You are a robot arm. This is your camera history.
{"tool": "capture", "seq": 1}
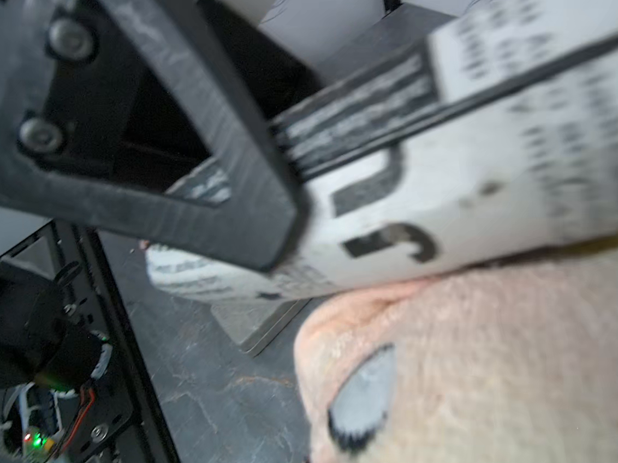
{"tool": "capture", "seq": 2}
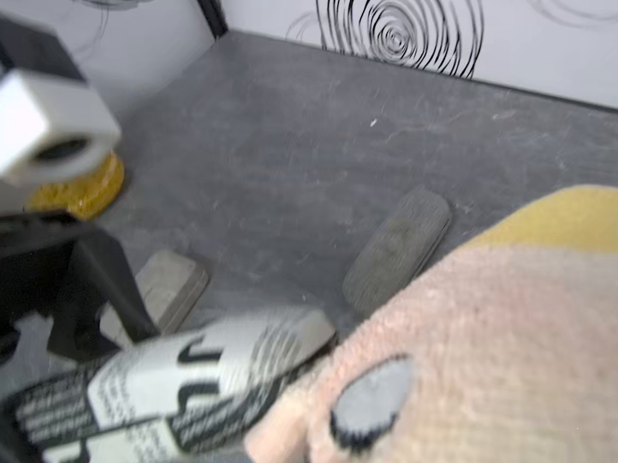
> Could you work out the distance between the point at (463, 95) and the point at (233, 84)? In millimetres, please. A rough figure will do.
415 mm
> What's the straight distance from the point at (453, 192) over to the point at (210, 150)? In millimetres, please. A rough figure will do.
386 mm
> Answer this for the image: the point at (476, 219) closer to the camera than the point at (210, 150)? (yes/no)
yes
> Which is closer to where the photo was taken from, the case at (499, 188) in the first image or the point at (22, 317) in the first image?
the case at (499, 188) in the first image
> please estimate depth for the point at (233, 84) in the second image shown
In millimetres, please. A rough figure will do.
707 mm
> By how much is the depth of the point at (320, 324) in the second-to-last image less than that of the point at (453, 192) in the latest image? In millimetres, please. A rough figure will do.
361 mm
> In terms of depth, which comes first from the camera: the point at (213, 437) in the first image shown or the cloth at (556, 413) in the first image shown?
the cloth at (556, 413) in the first image shown
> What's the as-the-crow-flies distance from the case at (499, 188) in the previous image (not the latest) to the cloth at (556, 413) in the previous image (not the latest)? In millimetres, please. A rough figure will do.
28 mm
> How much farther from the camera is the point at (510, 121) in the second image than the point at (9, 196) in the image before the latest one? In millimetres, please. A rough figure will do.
392 mm
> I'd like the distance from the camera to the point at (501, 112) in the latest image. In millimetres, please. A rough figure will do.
501 mm
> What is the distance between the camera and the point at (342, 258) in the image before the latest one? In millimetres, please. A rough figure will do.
65 mm
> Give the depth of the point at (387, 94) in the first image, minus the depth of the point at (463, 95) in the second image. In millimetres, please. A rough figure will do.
-482 mm
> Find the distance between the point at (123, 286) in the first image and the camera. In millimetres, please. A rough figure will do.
542 mm
